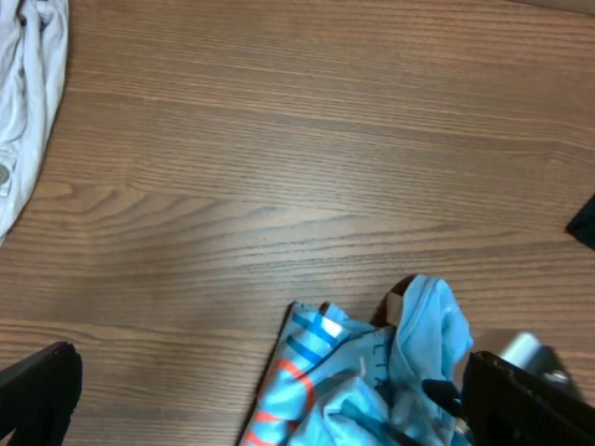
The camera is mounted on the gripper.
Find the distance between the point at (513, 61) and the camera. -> 0.453 m
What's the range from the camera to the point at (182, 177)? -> 0.373 m
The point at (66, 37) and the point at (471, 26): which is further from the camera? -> The point at (471, 26)
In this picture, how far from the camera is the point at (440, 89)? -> 0.433 m
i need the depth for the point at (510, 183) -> 0.437 m
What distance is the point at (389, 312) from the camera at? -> 0.380 m
